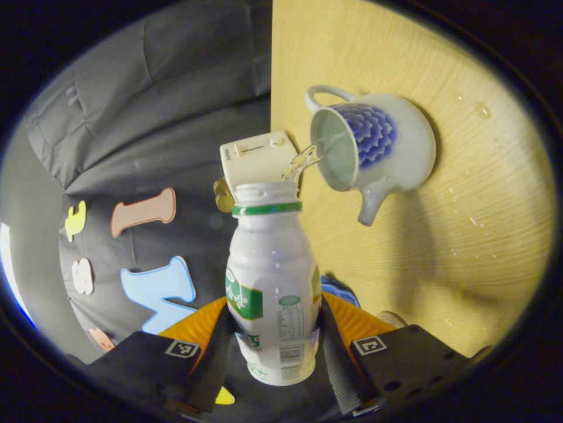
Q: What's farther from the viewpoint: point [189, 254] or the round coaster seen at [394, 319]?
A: Point [189, 254] sits farther back.
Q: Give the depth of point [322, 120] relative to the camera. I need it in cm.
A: About 14 cm.
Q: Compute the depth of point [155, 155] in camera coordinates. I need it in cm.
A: Estimated at 66 cm.
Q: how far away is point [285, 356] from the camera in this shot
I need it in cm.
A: The depth is 9 cm.
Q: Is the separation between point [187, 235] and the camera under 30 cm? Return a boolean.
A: false
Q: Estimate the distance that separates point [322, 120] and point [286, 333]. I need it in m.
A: Looks like 0.17 m.
